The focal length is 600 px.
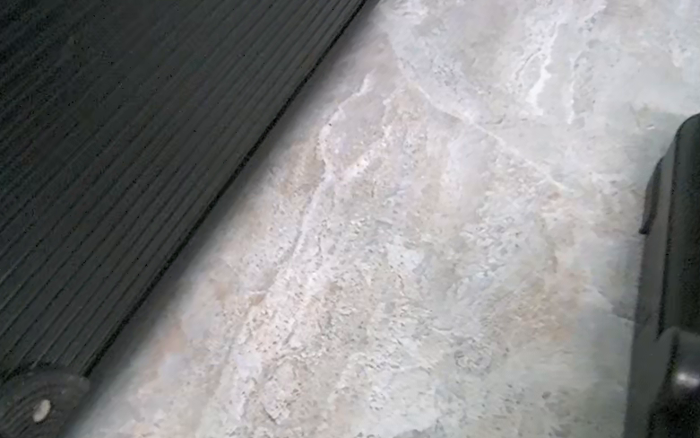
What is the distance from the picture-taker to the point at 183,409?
0.197 m

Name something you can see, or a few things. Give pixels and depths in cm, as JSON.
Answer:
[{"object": "marbled grey worktop", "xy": [358, 322], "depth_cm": 21.5}]

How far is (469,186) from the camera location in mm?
258

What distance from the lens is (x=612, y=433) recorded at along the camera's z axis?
179 millimetres

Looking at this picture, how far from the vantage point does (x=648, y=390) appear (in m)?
0.165

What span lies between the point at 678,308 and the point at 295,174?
6.27 inches

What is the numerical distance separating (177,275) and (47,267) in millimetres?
57

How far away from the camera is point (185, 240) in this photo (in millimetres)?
215

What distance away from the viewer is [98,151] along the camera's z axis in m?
0.167

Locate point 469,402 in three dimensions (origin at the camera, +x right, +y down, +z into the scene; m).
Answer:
(0.039, 0.057, 0.190)

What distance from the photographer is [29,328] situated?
0.156m

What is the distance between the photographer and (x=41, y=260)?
156 millimetres

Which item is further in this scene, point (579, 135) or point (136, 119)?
point (579, 135)

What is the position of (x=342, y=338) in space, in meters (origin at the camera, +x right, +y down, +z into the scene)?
(-0.003, 0.041, 0.211)

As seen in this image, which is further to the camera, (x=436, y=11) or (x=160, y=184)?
(x=436, y=11)

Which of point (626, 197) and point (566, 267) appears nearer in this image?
point (566, 267)

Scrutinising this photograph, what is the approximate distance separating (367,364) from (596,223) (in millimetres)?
108

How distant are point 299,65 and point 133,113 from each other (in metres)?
0.104
